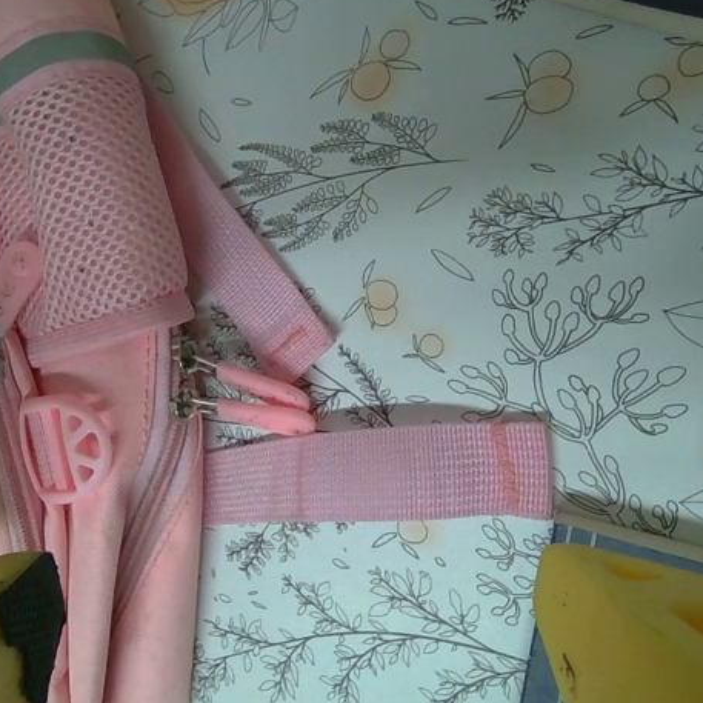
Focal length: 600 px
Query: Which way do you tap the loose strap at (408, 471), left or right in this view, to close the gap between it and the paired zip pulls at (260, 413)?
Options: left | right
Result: left
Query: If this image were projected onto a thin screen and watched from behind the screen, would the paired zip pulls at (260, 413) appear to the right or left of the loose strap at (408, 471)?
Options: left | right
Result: right
